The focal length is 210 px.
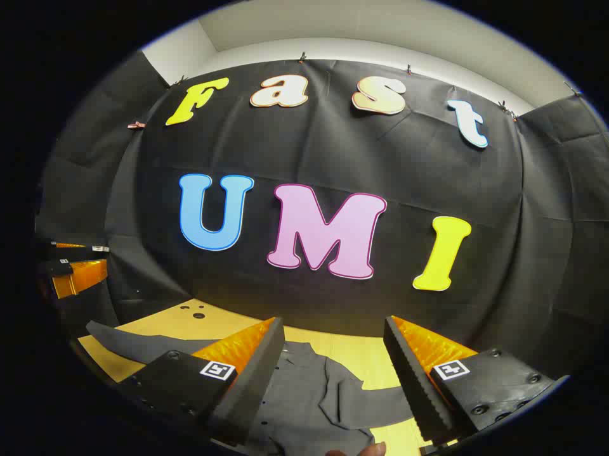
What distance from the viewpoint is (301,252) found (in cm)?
64.2

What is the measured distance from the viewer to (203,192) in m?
0.66

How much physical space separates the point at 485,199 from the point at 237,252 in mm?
935

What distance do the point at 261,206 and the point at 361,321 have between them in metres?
0.59

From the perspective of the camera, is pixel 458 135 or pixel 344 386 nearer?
pixel 344 386

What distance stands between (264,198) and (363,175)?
0.33 m

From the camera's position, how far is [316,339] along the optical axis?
0.65m

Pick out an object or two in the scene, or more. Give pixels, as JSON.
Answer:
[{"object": "sleeve", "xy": [127, 345]}]

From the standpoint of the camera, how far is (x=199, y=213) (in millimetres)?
664

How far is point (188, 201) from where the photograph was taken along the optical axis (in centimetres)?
66.0

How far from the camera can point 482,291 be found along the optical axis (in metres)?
0.54

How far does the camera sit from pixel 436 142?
547mm

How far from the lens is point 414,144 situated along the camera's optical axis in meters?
0.56

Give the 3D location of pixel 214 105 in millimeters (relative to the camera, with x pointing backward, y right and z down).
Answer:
(-639, -393, -571)

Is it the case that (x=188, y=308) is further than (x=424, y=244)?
Yes

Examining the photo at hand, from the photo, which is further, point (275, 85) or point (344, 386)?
point (275, 85)

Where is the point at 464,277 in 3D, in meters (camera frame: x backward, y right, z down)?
(-0.557, 0.577, 0.204)

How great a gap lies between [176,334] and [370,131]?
40.93 inches
